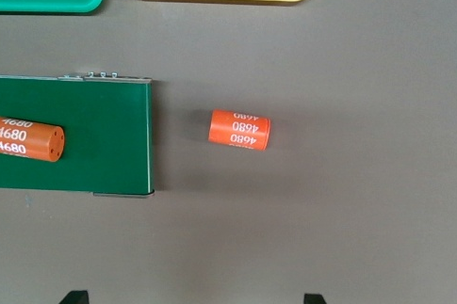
| the orange cylinder at column 7, row 136 left/right of gripper | left |
| the green tray at column 103, row 112 lateral position vs fingertips | left by 13.9 centimeters |
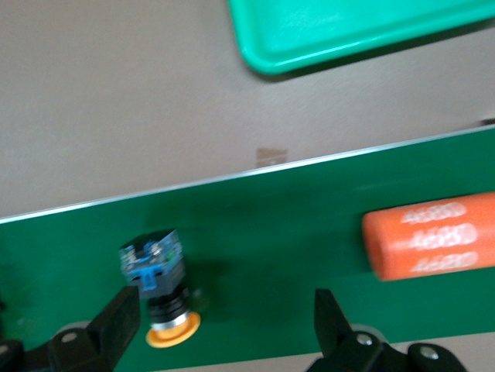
| the orange cylinder left/right of gripper | right |
| the green tray at column 268, row 235 lateral position vs fingertips | right by 2.6 centimeters |
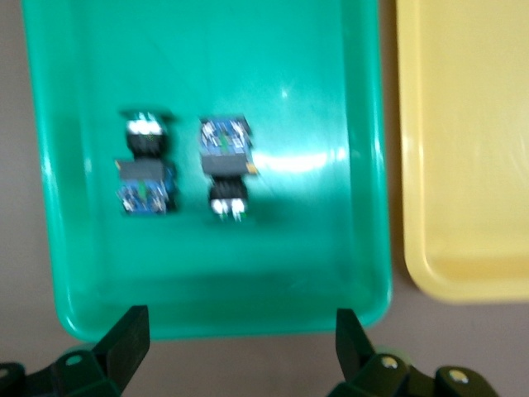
| the shallow green plastic tray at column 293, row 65 left/right of gripper | right |
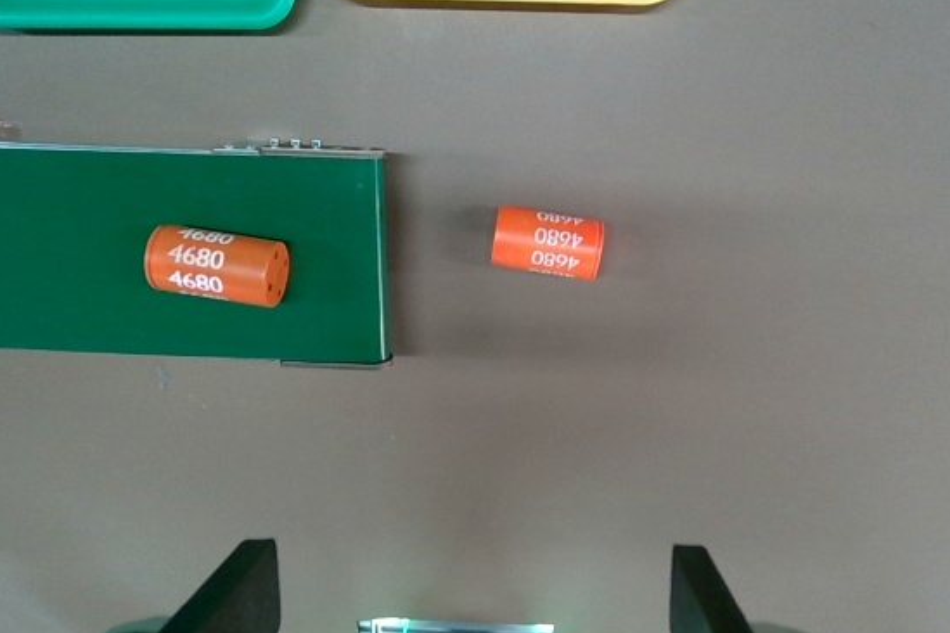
| the green tray at column 61, row 218 left/right of gripper | left |
